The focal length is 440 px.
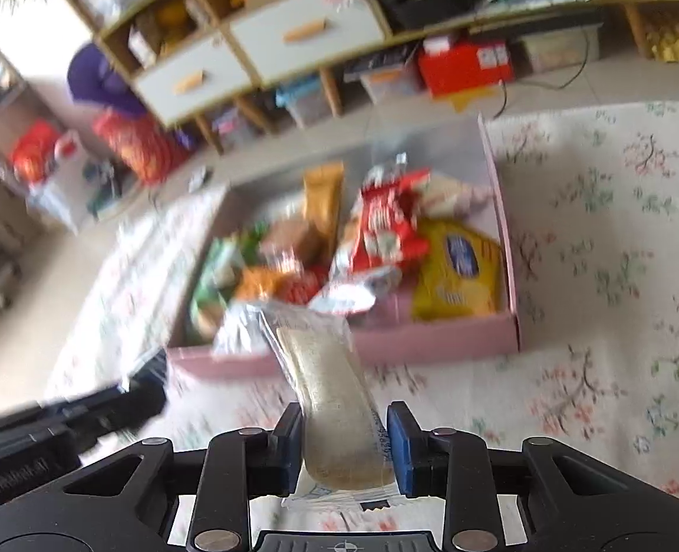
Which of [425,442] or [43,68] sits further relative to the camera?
[43,68]

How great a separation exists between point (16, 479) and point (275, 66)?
1.164m

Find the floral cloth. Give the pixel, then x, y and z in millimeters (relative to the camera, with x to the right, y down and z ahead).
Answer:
(671, 283), at (209, 1, 222)

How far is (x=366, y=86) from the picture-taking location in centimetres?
113.1

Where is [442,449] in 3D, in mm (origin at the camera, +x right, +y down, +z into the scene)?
(23, 38, 91)

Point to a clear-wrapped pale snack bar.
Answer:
(335,395)

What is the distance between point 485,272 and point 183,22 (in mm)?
1299

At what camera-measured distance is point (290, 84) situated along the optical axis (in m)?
1.181

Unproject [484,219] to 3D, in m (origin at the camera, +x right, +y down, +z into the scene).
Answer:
(0.108, -0.043, 0.317)

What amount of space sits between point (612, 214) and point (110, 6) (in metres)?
1.330

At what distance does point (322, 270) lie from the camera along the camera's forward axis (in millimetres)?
331

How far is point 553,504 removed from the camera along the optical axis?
0.060 m

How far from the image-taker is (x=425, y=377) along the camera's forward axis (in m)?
0.264

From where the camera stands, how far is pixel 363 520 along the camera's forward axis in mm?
222

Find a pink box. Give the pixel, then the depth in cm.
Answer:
(405, 351), 25.5 cm

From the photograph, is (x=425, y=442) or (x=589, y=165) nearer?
(x=425, y=442)

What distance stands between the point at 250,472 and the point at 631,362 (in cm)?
22.2

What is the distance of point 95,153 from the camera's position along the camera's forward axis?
1.657 metres

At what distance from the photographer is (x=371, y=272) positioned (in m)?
0.269

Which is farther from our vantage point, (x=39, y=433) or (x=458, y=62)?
(x=458, y=62)
